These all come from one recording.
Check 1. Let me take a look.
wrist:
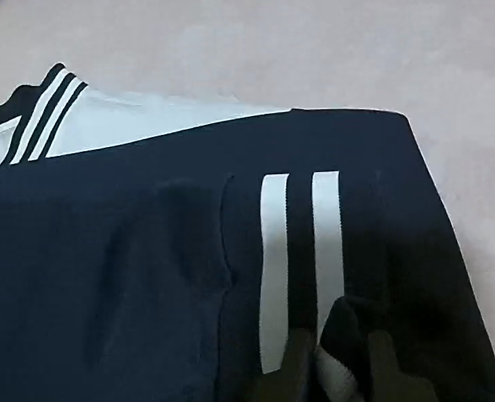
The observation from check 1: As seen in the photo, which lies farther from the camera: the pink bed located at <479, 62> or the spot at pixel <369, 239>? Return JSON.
{"answer": "pink bed located at <479, 62>"}
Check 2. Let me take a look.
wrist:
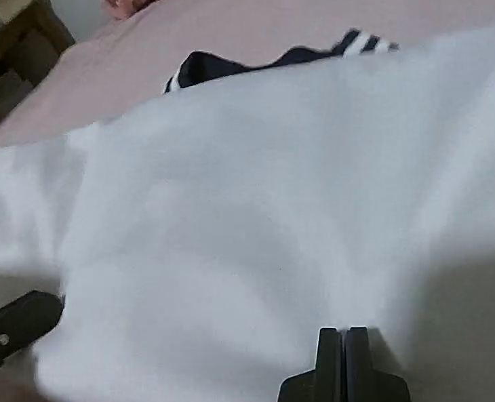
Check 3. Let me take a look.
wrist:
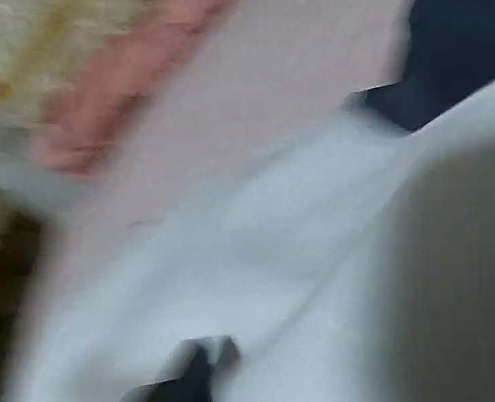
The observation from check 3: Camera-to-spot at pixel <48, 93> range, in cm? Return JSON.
{"answer_cm": 124.5}
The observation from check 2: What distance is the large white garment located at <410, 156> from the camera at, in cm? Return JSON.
{"answer_cm": 15.0}
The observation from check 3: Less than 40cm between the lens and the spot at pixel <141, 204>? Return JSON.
{"answer": false}
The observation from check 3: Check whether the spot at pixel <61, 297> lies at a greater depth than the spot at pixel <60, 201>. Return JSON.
{"answer": false}
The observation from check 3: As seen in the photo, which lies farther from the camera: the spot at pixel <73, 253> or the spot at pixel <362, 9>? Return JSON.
{"answer": "spot at pixel <73, 253>"}
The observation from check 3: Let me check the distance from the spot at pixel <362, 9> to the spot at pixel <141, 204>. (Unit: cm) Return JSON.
{"answer_cm": 36.4}
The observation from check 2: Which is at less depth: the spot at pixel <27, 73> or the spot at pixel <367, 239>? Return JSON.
{"answer": "spot at pixel <367, 239>"}
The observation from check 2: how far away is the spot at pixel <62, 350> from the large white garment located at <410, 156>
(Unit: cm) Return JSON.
{"answer_cm": 17.6}
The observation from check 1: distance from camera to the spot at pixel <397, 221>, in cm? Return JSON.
{"answer_cm": 15.1}
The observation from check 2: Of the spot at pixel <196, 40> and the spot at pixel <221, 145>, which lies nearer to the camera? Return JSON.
{"answer": "spot at pixel <221, 145>"}
